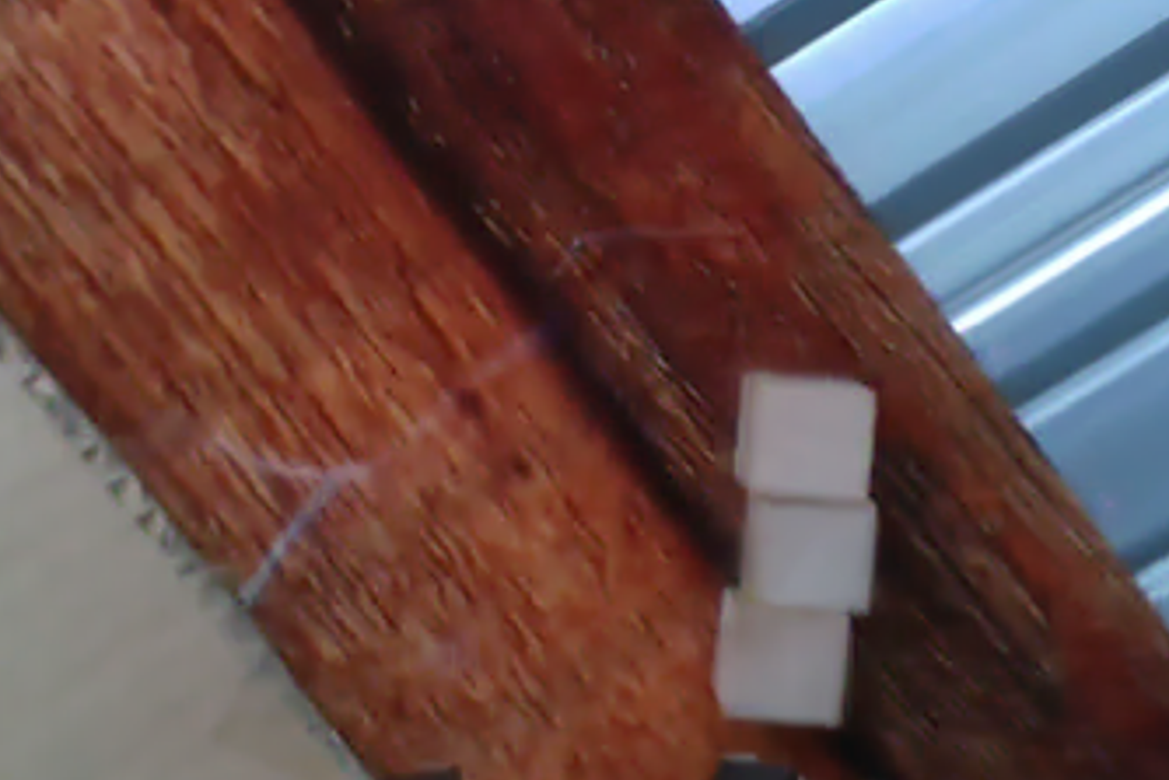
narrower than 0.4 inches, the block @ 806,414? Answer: No
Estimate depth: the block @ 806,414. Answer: 10.6 inches
